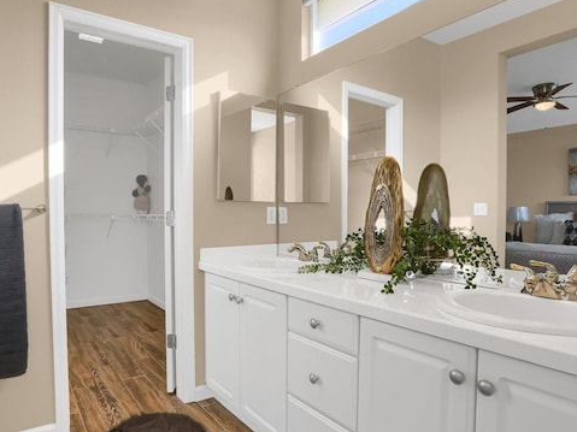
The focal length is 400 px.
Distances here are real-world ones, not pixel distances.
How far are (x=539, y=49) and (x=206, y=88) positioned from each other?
64.8 inches

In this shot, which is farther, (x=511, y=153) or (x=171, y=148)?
(x=171, y=148)

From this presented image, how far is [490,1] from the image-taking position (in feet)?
5.47

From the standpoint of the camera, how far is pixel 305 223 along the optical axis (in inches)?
99.7

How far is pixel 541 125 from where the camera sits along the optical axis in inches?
59.4

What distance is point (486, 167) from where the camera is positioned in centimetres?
163

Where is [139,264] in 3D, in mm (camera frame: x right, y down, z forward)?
(-1836, 591, 4831)

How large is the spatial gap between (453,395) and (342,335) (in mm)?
412

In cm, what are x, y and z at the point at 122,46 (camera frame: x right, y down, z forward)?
(-151, -154, 359)

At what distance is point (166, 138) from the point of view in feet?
7.89

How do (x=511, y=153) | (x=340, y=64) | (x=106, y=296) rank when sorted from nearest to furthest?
(x=511, y=153)
(x=340, y=64)
(x=106, y=296)

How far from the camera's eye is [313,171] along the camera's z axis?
2472 millimetres

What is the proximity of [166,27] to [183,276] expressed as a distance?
142 cm

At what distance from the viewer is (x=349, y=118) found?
219cm

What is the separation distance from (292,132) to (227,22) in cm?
78

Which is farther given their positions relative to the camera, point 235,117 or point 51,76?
point 235,117

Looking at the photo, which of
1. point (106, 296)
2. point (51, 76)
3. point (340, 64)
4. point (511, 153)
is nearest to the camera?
point (511, 153)

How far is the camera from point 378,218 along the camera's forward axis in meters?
1.83

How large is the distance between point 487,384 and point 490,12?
1406mm

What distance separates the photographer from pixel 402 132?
1880 mm

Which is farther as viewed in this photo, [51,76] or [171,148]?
[171,148]

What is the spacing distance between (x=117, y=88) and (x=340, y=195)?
3553 mm

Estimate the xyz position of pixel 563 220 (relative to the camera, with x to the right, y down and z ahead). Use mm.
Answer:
(945, 18, 1462)
